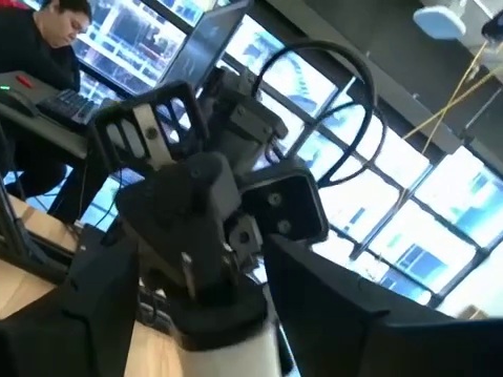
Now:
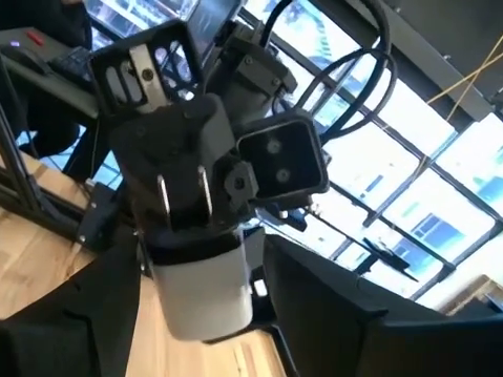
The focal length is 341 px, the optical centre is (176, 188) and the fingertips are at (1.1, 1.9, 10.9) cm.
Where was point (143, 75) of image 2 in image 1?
[147, 133]
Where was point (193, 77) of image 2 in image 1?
[195, 132]
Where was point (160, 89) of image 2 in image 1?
[164, 148]
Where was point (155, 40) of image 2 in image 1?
[159, 99]
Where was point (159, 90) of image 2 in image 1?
[163, 149]
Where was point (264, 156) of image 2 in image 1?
[264, 208]
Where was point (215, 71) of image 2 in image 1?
[209, 121]
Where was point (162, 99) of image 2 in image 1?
[166, 157]
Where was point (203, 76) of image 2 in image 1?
[205, 132]
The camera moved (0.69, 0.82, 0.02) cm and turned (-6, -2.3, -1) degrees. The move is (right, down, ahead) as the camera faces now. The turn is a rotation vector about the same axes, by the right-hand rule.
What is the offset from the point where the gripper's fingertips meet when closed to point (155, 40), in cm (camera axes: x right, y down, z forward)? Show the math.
In image 1: (159, 99)
Lens distortion: small, but there's too little parallax to triangulate reliably
Depth ≈ 17.4 cm
Right of the camera = (x - centre x) × depth / focal length = (155 - 176) × 17.4 / 341 = -1.1 cm
Down from the camera = (y - centre y) × depth / focal length = (40 - 188) × 17.4 / 341 = -7.6 cm
Offset = (right, down, depth) - fingertips = (-1.1, -7.6, 17.4) - (1.1, 1.9, 10.9) = (-2.2, -9.5, 6.5) cm
Between the fingers? no
